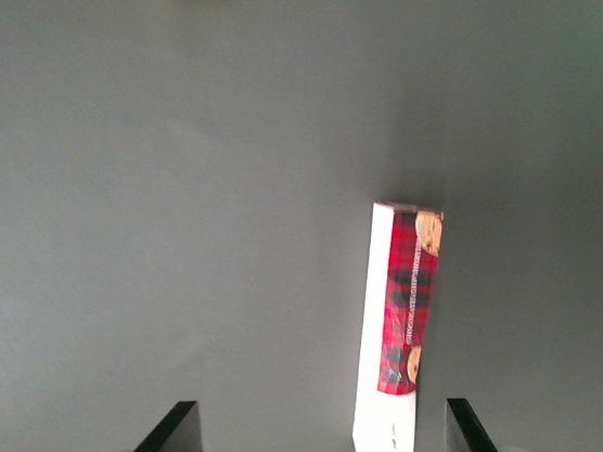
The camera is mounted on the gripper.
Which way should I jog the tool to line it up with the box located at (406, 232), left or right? right
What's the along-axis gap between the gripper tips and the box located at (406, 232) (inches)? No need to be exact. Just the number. 7
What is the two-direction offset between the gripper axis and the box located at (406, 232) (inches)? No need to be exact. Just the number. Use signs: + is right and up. [2, 2]
